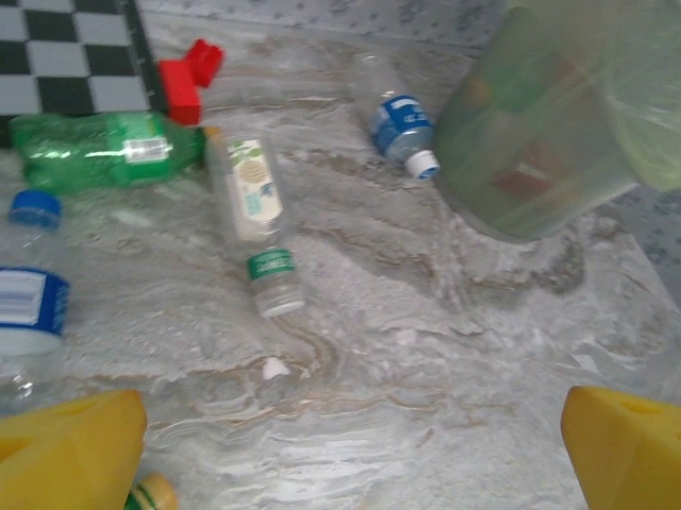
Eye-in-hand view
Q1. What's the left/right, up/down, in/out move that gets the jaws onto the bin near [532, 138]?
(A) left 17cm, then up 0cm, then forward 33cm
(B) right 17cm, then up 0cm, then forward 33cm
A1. B

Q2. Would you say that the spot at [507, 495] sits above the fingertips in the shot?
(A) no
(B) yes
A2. A

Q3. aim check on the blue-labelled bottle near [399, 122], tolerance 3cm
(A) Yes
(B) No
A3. B

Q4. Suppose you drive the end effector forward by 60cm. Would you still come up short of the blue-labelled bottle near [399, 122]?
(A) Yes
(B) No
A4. B

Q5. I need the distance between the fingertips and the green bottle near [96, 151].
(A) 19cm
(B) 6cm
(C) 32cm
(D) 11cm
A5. C

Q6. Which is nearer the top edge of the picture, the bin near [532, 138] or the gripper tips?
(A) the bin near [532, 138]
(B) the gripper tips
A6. A

